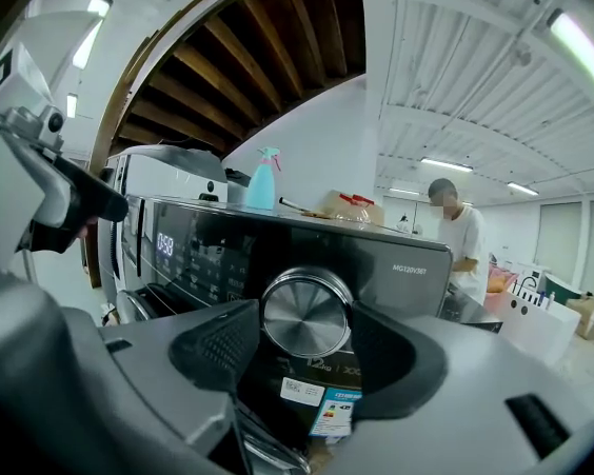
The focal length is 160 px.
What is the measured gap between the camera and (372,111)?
5.070 feet

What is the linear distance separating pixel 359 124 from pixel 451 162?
3506 mm

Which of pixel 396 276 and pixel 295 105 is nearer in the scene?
pixel 396 276

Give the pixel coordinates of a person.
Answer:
[456, 232]

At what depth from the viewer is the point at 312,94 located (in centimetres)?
137.1

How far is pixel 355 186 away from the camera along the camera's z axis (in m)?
1.58

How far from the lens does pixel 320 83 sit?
126.5 centimetres

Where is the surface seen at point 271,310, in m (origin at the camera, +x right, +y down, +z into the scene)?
(-0.017, 0.047, 0.097)

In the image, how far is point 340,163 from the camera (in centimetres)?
155.4

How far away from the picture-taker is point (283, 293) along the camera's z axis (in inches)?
3.74

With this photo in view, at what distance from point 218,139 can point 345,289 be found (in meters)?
2.19

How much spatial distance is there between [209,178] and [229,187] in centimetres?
50.1

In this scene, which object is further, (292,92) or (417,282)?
(292,92)

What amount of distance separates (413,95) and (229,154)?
2.71 m

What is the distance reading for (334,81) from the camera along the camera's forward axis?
1265 mm

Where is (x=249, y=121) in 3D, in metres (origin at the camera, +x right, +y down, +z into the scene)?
(-0.582, -1.331, 1.522)

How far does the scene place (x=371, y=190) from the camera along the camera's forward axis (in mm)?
2161

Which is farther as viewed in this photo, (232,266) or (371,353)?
(232,266)
